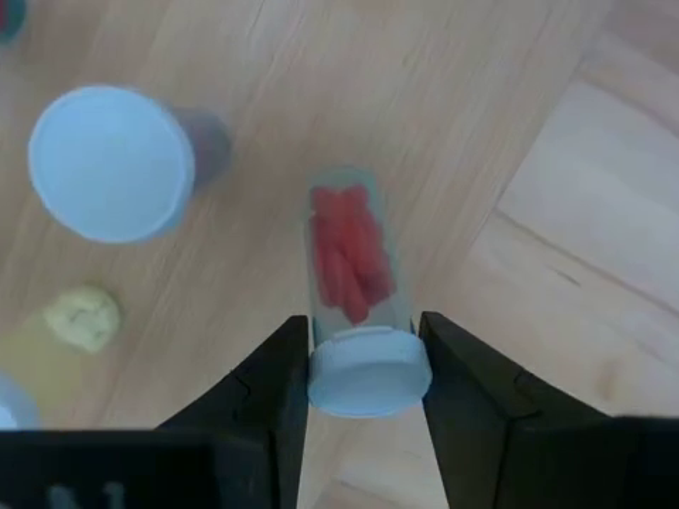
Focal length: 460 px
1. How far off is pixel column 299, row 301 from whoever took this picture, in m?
0.148
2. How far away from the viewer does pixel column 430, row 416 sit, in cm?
9.3
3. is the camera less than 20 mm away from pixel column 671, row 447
No.
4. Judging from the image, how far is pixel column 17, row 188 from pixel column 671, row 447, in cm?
16.7
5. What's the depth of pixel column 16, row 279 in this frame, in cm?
14.2
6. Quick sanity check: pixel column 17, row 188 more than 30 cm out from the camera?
No.
